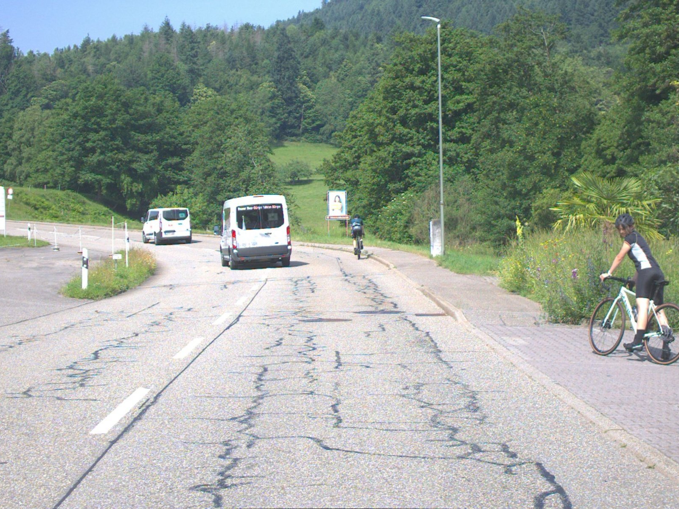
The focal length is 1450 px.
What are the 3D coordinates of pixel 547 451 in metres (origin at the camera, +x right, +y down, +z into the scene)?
(1.40, 1.32, 9.77)

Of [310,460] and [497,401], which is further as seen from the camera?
[497,401]

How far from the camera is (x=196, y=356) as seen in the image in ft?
53.0

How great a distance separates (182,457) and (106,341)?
951cm

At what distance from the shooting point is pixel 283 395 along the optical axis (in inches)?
495

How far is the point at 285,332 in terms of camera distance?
1934 cm

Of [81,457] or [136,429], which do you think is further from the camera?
[136,429]

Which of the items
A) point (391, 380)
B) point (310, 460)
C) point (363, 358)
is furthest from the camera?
point (363, 358)

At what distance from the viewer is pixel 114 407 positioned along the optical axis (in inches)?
468

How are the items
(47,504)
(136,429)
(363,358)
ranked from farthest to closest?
1. (363,358)
2. (136,429)
3. (47,504)

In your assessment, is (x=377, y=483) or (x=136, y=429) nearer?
(x=377, y=483)

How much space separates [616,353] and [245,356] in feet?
14.2

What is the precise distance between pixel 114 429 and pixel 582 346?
27.1 feet

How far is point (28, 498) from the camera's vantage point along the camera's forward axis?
8.03 meters

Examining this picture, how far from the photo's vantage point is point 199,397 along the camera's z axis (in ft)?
41.0

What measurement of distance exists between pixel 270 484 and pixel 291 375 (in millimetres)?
5756

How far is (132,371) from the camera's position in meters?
14.6

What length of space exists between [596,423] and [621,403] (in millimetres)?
1121

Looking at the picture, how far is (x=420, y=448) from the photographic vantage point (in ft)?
32.3

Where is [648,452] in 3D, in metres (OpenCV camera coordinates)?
(2.01, 1.28, 9.47)

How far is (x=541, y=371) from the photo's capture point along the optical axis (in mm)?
14453

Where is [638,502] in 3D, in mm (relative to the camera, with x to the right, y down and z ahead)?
(1628, 1343, 7925)

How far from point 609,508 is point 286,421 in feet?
12.0
